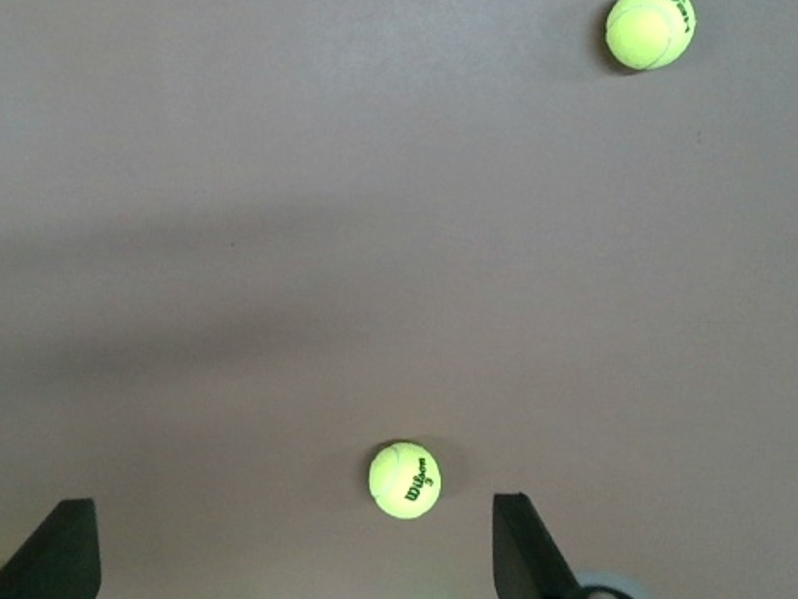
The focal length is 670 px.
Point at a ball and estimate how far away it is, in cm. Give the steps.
Position in the image: (651, 23)
Endpoints: (606, 26), (694, 26)
Size in the image = 694 - 606 = 88 px
Actual size ~ 6.6 cm
Distance from the camera = focal length * actual size / size in the image = 670 * 6.6 / 88 = 50.2 cm
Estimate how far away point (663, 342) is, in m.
0.639
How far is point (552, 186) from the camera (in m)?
0.605
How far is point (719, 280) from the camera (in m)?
0.625
